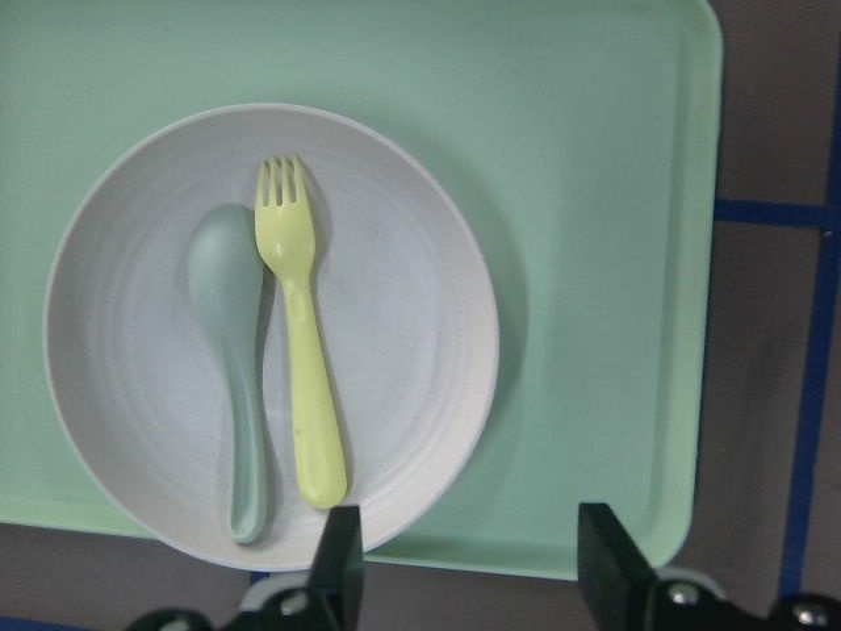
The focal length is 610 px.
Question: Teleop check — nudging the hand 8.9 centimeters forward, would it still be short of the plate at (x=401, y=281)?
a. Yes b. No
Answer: a.

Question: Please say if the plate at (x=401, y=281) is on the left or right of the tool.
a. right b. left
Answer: b.

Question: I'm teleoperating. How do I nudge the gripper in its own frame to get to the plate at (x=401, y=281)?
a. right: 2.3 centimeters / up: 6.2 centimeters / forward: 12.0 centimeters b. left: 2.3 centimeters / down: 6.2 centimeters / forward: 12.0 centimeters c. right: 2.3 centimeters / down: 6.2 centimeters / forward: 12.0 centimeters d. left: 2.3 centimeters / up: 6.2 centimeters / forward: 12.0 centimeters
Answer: d.

